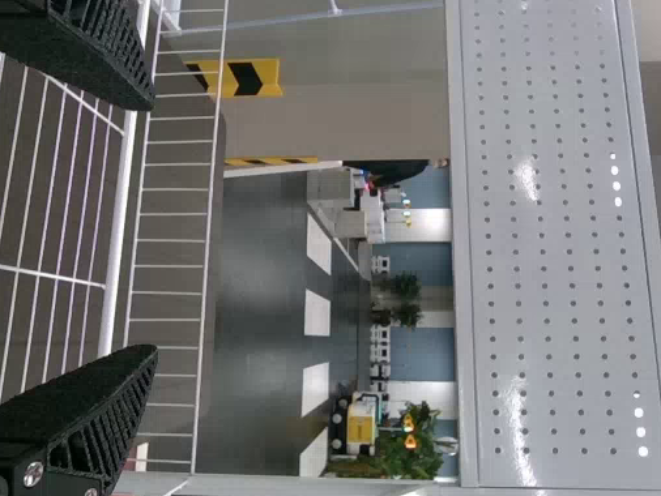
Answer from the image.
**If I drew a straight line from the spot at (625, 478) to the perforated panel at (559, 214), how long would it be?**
~9.4 inches

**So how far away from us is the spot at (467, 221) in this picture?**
~19.4 inches

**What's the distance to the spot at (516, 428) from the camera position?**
~18.0 inches

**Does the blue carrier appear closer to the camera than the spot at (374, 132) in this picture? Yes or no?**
Blue carrier not visible

